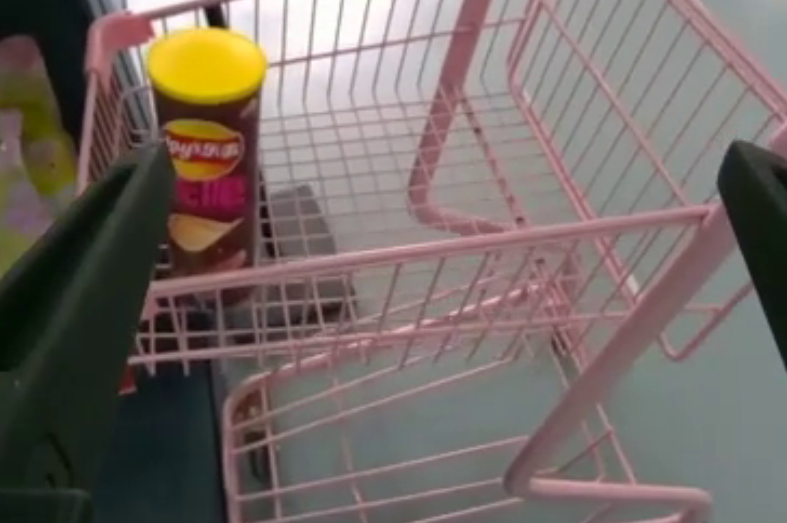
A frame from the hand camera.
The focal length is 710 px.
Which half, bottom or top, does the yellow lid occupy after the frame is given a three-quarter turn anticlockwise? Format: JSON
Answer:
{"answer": "top"}
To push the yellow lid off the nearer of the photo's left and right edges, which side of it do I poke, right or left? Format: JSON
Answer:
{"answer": "right"}
